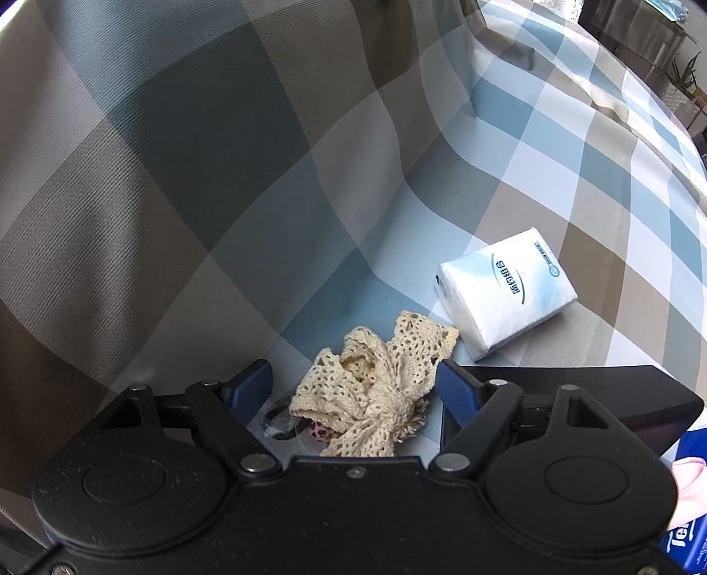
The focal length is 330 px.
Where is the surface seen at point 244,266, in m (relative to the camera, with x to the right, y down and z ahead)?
(-0.045, -0.009, 0.127)

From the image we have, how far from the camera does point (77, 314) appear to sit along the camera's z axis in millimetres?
72

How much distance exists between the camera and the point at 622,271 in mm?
198

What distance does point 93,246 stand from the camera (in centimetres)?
7.3

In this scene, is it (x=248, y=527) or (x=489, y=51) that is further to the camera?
(x=489, y=51)

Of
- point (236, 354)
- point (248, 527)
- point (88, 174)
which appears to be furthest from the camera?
point (236, 354)

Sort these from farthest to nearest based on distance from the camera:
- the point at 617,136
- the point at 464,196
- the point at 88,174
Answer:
the point at 617,136 → the point at 464,196 → the point at 88,174

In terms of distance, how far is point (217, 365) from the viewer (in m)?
0.129

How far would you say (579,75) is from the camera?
0.308 metres

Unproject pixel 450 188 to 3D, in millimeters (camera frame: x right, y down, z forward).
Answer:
(66, -71, 221)

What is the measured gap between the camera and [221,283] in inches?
4.70

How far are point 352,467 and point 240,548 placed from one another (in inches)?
1.17

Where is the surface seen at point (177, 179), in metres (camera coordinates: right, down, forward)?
(-0.056, -0.034, 0.089)

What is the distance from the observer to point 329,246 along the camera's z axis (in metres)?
0.165

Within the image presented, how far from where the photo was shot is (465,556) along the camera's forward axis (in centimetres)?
3.7

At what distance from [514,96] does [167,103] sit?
320mm

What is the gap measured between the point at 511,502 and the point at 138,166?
12.3 centimetres

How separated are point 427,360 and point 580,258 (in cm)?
15.2

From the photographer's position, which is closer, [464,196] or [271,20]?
[271,20]

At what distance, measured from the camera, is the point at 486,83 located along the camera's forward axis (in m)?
0.268

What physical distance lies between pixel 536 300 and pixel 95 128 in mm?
204

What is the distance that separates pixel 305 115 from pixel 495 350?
0.158 m

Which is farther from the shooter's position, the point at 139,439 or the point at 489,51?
the point at 489,51
